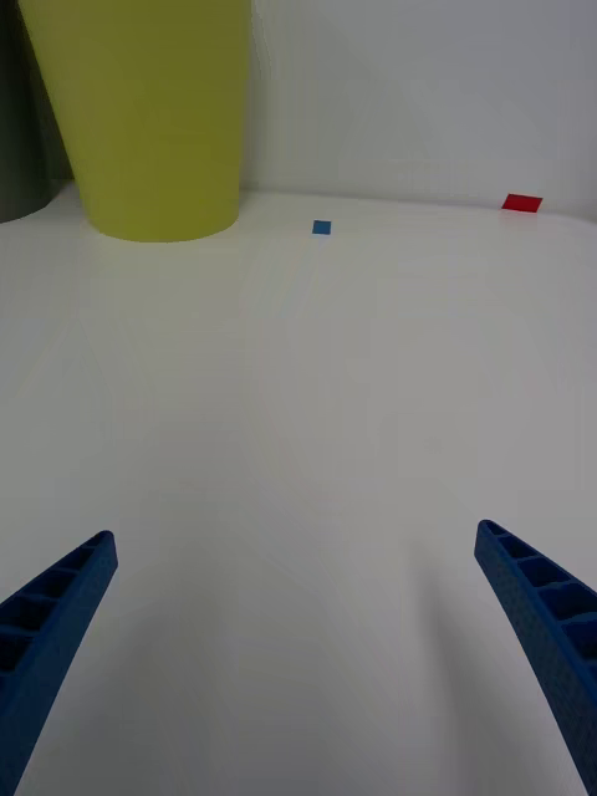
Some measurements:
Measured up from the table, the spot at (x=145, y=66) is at 14.5 centimetres.
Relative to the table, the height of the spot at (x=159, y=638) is 0.0 centimetres.
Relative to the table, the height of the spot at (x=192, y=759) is 0.0 centimetres.
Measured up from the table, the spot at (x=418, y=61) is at 14.7 centimetres.
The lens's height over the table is 19.2 centimetres.
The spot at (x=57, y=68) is 13.8 centimetres above the table.
